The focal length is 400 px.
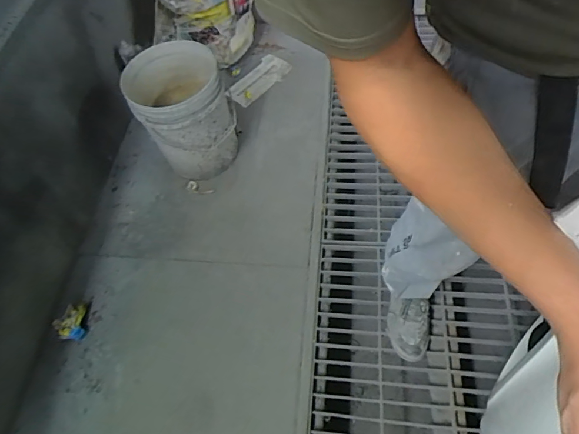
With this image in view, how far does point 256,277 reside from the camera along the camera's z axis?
1.240 meters

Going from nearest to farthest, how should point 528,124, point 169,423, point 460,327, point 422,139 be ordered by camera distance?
point 422,139
point 528,124
point 169,423
point 460,327

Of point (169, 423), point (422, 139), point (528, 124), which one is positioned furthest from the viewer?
point (169, 423)

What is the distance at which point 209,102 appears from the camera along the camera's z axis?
4.119 feet

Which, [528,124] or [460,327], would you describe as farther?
[460,327]

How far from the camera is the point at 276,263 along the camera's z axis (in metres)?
1.268

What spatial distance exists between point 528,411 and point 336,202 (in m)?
0.942

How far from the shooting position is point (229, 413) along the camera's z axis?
1012 millimetres

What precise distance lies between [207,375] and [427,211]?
2.451ft

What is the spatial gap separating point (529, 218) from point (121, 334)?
1114mm

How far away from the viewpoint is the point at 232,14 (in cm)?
181.7

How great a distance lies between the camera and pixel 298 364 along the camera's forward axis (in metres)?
1.086

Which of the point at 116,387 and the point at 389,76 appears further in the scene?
the point at 116,387

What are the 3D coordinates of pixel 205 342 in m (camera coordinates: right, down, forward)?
(-0.237, 0.356, 1.125)

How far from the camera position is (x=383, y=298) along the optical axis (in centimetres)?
116.5

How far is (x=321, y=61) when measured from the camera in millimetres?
1827

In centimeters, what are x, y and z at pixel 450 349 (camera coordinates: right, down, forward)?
(44.2, 36.3, 109.2)

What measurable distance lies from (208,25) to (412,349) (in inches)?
62.92

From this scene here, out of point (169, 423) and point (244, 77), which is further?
point (244, 77)

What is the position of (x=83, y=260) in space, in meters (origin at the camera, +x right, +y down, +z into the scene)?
(-0.640, 0.136, 1.234)

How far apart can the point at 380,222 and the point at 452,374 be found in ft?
1.606

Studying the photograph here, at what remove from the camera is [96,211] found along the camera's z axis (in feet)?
4.462

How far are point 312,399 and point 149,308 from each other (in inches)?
21.02
